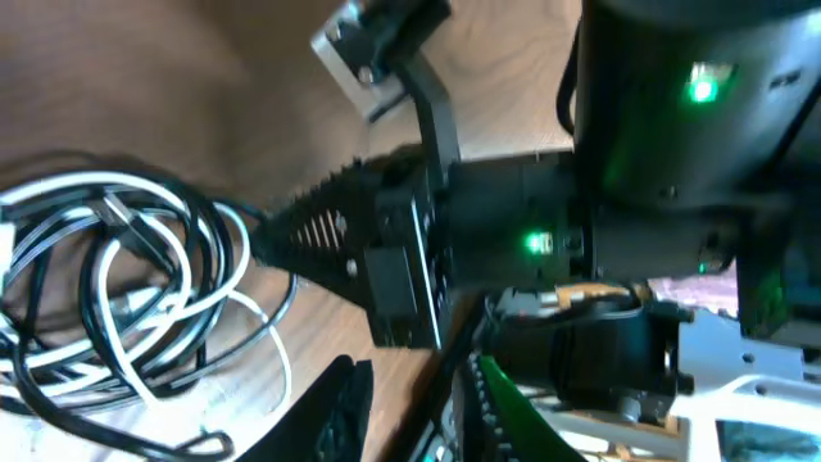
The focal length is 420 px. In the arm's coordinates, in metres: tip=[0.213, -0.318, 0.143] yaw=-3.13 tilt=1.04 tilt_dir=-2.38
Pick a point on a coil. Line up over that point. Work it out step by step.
Coil: at (130, 282)
Spot straight below the gripper: (163, 339)
Offset right in the picture: about -0.011 m
Offset up in the picture: about 0.024 m
Picture right, in the arm's axes = (cos(yaw), sin(yaw)) = (cos(-3.13), sin(-3.13)) = (-1.000, -0.012)
Picture up, in the arm's axes = (-sin(yaw), cos(yaw)) = (0.012, -1.000)
Move = offset right * picture right + offset up * picture up = -0.011 * (-1.000, -0.012) + 0.024 * (0.012, -1.000) = (0.011, -0.024) m
Goal = tip + move = (0.213, -0.318) + (0.011, -0.024) = (0.224, -0.342) m
Distance to move = sqrt(0.011^2 + (-0.024)^2) = 0.026 m
Lined up before the move (within 0.02 m)? 0.026 >= 0.02, so no
